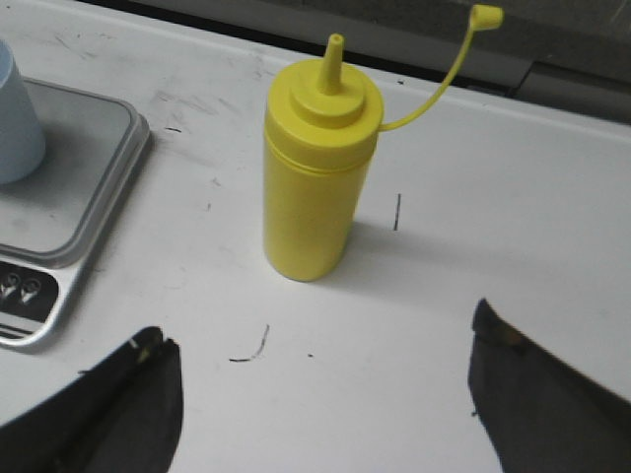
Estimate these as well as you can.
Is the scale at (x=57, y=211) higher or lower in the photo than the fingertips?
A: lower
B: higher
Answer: B
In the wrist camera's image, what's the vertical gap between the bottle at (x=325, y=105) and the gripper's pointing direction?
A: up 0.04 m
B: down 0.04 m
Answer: A
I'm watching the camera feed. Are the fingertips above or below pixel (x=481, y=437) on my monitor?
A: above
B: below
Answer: A
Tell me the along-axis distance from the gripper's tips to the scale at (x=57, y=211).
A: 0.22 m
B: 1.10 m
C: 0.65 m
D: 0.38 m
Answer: A
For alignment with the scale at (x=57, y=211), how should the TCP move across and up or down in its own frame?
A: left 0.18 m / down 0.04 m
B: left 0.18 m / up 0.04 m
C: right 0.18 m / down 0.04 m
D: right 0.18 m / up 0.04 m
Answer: A
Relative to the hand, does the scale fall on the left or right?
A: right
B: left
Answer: B
